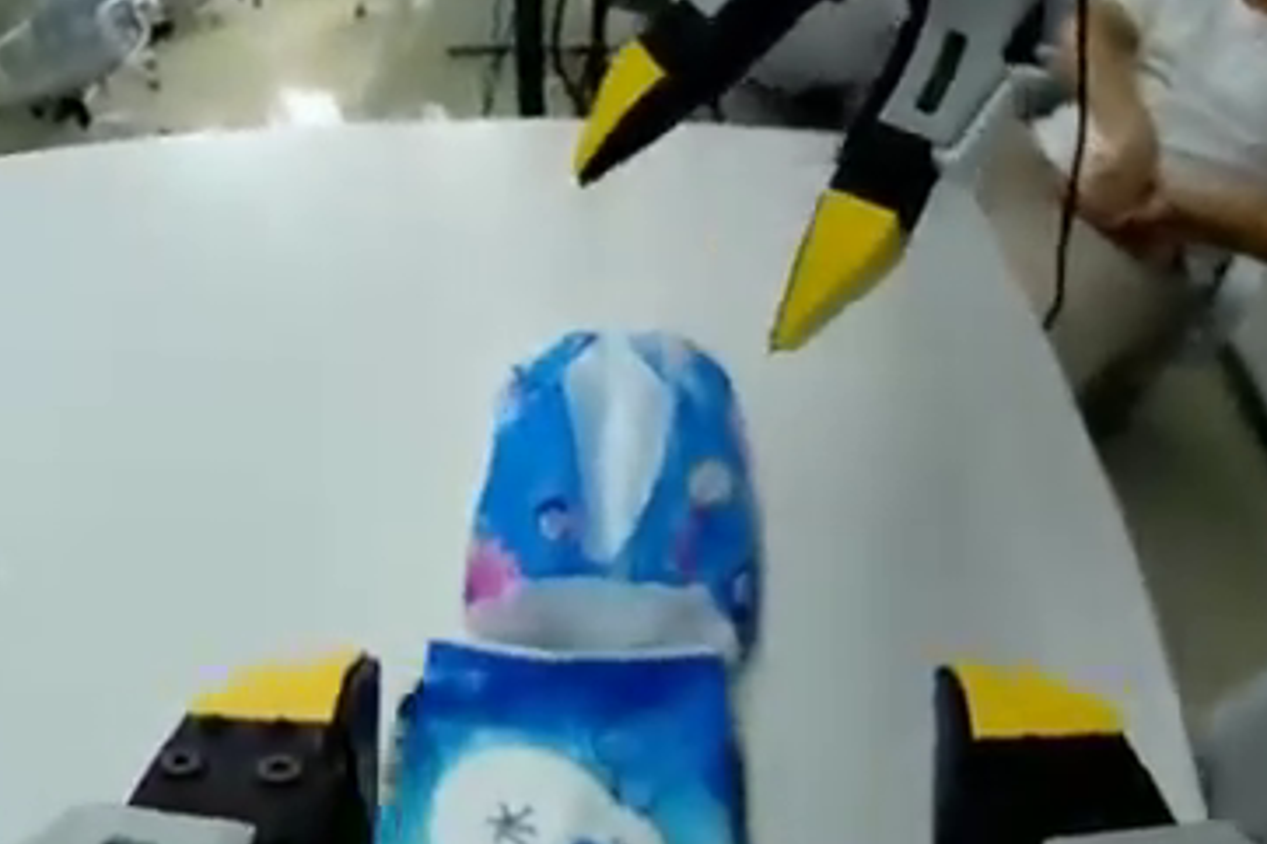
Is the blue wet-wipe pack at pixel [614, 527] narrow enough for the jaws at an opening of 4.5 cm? No
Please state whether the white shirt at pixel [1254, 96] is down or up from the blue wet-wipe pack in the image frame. Up
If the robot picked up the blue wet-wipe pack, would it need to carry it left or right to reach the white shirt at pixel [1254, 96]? Right
